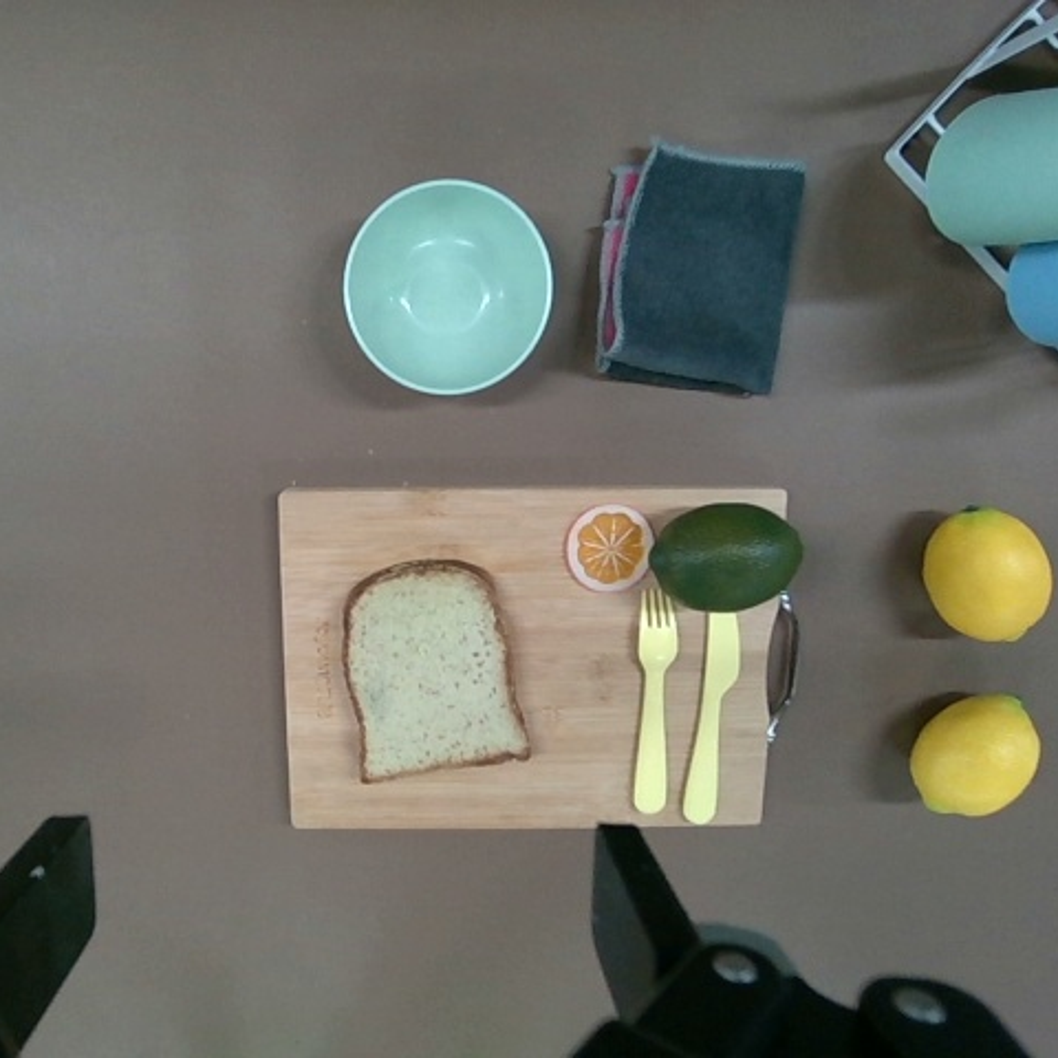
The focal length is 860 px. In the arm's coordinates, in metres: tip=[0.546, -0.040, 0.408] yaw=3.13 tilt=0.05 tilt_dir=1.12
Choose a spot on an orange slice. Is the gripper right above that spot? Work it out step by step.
Orange slice: pixel (609, 541)
Spot straight below the gripper: (395, 527)
Offset right in the picture: about 0.137 m
Offset up in the picture: about -0.010 m
Picture right, in the arm's axes = (cos(yaw), sin(yaw)) = (cos(3.13), sin(3.13)) = (-1.000, 0.012)
Picture up, in the arm's axes = (-sin(yaw), cos(yaw)) = (-0.012, -1.000)
Move = offset right * picture right + offset up * picture up = 0.137 * (-1.000, 0.012) + (-0.010) * (-0.012, -1.000) = (-0.137, 0.012) m
Goal = tip + move = (0.546, -0.040) + (-0.137, 0.012) = (0.409, -0.028) m
Distance to move = sqrt((-0.137)^2 + 0.012^2) = 0.138 m
Lined up (within 0.02 m)? 0.138 >= 0.02, so no
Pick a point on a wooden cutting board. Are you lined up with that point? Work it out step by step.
Wooden cutting board: pixel (569, 633)
Spot straight below the gripper: (395, 527)
Offset right in the picture: about 0.114 m
Offset up in the picture: about -0.074 m
Picture right, in the arm's axes = (cos(yaw), sin(yaw)) = (cos(3.13), sin(3.13)) = (-1.000, 0.012)
Picture up, in the arm's axes = (-sin(yaw), cos(yaw)) = (-0.012, -1.000)
Move = offset right * picture right + offset up * picture up = 0.114 * (-1.000, 0.012) + (-0.074) * (-0.012, -1.000) = (-0.113, 0.075) m
Goal = tip + move = (0.546, -0.040) + (-0.113, 0.075) = (0.433, 0.035) m
Distance to move = sqrt((-0.113)^2 + 0.075^2) = 0.136 m
Lined up (within 0.02 m)? 0.136 >= 0.02, so no
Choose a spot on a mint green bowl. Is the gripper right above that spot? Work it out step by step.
Mint green bowl: pixel (448, 276)
Spot straight below the gripper: (395, 527)
Offset right in the picture: about 0.035 m
Offset up in the picture: about 0.156 m
Picture right, in the arm's axes = (cos(yaw), sin(yaw)) = (cos(3.13), sin(3.13)) = (-1.000, 0.012)
Picture up, in the arm's axes = (-sin(yaw), cos(yaw)) = (-0.012, -1.000)
Move = offset right * picture right + offset up * picture up = 0.035 * (-1.000, 0.012) + 0.156 * (-0.012, -1.000) = (-0.037, -0.156) m
Goal = tip + move = (0.546, -0.040) + (-0.037, -0.156) = (0.509, -0.196) m
Distance to move = sqrt((-0.037)^2 + (-0.156)^2) = 0.160 m
Lined up (within 0.02 m)? 0.160 >= 0.02, so no
